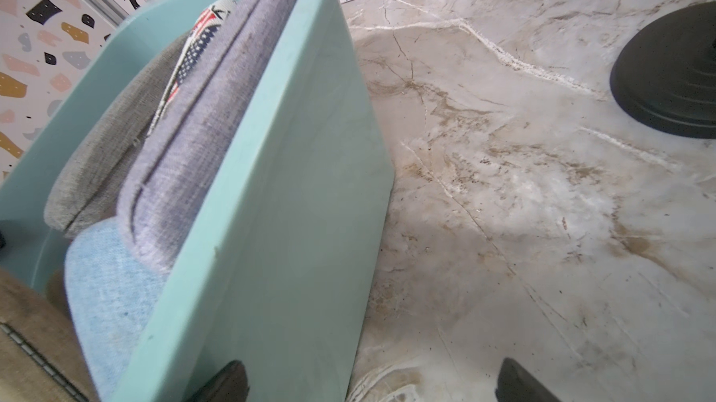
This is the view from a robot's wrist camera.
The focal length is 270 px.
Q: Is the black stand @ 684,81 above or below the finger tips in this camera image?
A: above
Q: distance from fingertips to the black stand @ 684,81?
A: approx 287 mm
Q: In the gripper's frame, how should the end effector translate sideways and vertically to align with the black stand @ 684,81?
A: 225 mm to the right / 86 mm up
